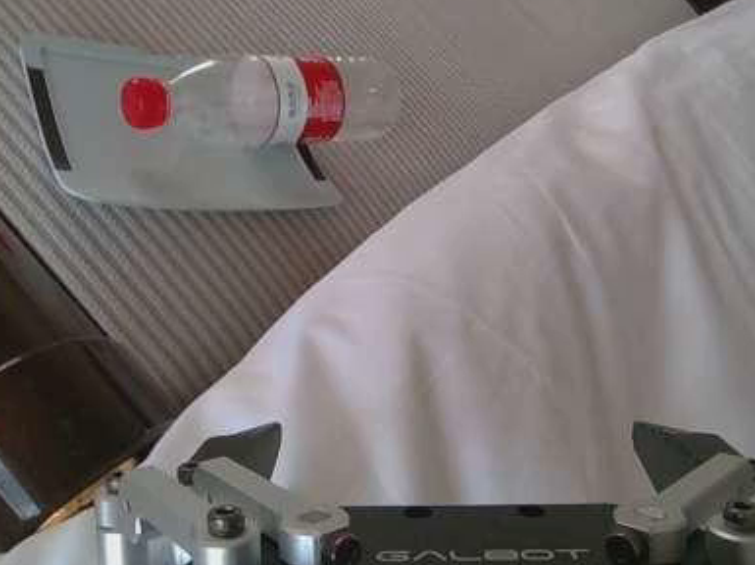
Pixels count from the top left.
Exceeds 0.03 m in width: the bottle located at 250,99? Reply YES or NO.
YES

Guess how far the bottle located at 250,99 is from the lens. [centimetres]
Somewhere near 52.6 cm.

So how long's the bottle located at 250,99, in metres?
It's about 0.210 m long.

